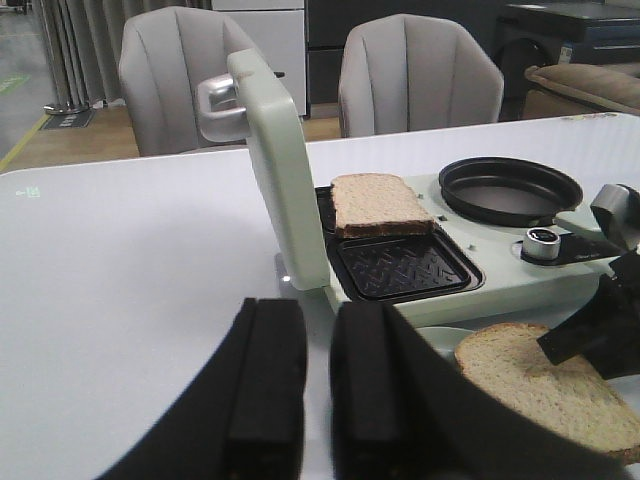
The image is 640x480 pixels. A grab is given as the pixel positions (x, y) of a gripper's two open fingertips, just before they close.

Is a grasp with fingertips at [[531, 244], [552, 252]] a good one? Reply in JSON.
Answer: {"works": false, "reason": "too_narrow"}

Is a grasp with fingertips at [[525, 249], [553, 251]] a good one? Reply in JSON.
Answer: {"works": false, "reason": "too_narrow"}

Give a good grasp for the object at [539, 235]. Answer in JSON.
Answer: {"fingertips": [[511, 244], [569, 255]]}

